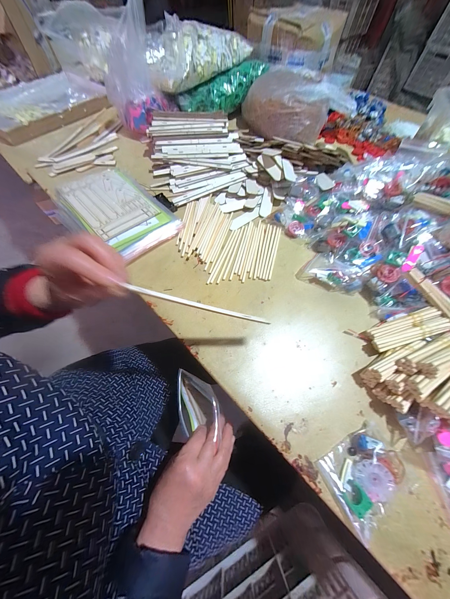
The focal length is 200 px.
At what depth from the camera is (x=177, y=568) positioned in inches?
8.87

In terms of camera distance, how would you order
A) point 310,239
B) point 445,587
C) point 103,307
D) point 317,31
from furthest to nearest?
point 103,307, point 317,31, point 310,239, point 445,587

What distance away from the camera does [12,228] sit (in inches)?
51.91

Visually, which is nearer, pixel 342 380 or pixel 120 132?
pixel 342 380

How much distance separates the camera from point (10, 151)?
0.58 metres

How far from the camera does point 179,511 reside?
0.800 ft

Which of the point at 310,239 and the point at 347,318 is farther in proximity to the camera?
the point at 310,239

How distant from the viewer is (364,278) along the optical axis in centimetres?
36.5

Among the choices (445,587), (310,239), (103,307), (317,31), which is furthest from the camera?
(103,307)

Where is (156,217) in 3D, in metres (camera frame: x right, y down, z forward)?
(-0.143, -0.173, 0.413)

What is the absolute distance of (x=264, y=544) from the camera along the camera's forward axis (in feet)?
1.53

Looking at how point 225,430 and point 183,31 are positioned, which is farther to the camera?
point 183,31

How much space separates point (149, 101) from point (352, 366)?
78.6 centimetres

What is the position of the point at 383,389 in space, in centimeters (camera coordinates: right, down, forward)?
(22.2, 12.6, 27.6)

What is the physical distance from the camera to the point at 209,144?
51.9 cm

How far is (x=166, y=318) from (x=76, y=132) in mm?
741

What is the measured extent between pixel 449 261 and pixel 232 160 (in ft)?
1.64

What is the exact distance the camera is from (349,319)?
345 mm

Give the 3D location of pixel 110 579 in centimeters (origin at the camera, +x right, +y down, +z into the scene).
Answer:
(-12.5, 30.6, 21.5)

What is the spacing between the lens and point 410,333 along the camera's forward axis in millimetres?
298

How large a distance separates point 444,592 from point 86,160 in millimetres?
963

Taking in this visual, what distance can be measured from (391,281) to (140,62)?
803 millimetres

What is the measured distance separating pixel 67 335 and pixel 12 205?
1117 millimetres
